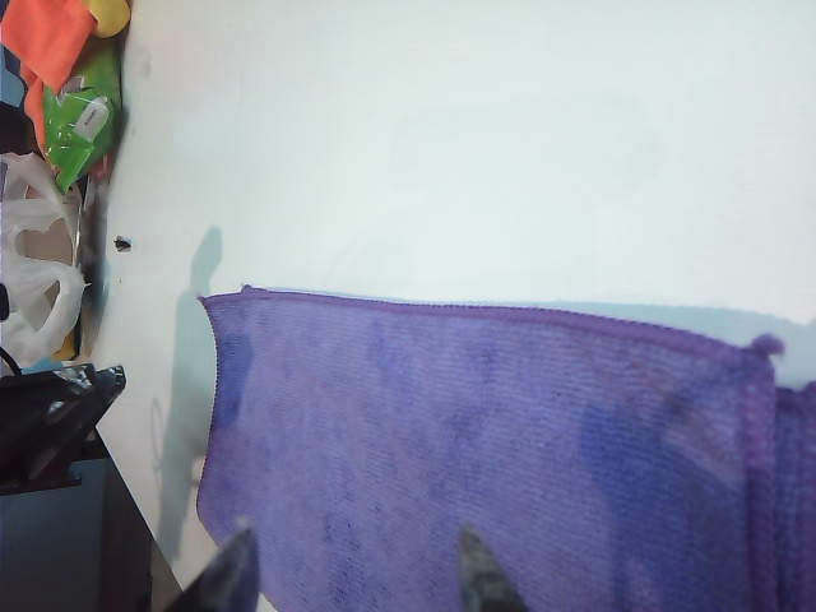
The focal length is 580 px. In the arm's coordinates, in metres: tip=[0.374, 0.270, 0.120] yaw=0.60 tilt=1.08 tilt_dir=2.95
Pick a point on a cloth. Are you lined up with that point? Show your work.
Cloth: pixel (602, 446)
Going straight down, the gripper lands at: (625, 488)
Gap right in the image ≈ -0.006 m
Gap up in the image ≈ 0.009 m
Image right, in the arm's axes = (cos(yaw), sin(yaw)) = (cos(0.60), sin(0.60)) = (0.825, 0.565)
Image up, in the arm's axes = (-sin(yaw), cos(yaw)) = (-0.565, 0.825)
Move = gap right * image right + gap up * image up = -0.006 * (0.825, 0.565) + 0.009 * (-0.565, 0.825) = (-0.010, 0.004) m
Target = tip + move = (0.374, 0.270) + (-0.010, 0.004) = (0.364, 0.274) m
Distance to move = sqrt((-0.010)^2 + 0.004^2) = 0.011 m
Lined up (within 0.02 m)? 0.011 < 0.02, so yes
